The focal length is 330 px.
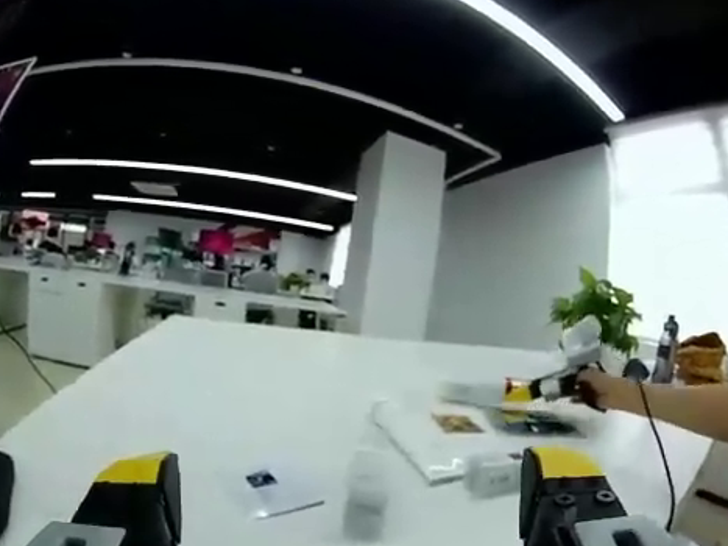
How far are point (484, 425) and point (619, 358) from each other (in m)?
0.810

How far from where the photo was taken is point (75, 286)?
1881 mm

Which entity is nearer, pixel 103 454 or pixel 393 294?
pixel 103 454

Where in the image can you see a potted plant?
[596, 309]

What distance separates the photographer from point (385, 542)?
173 mm

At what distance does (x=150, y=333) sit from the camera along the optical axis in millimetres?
670

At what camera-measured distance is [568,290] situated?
2491mm

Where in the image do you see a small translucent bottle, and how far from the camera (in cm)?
(368,489), 22.4 cm

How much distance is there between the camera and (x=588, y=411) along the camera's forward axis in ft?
1.748

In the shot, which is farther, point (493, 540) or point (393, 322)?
point (393, 322)

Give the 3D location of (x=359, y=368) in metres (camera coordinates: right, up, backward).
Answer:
(-0.009, -0.212, -0.713)

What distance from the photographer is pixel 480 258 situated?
369.5 cm

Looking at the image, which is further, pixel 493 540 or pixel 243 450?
pixel 243 450

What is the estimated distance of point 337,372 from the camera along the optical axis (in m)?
0.658

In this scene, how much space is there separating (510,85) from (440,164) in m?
1.278

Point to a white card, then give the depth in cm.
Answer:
[270,493], 21.1 cm

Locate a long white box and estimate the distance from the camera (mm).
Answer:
[420, 440], 361 mm

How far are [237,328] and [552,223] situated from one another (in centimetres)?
290.6

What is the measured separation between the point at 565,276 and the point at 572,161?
111.8 cm

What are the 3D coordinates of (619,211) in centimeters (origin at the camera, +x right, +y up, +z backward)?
(210.6, 56.1, -208.7)

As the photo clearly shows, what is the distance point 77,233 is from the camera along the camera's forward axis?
11.733ft
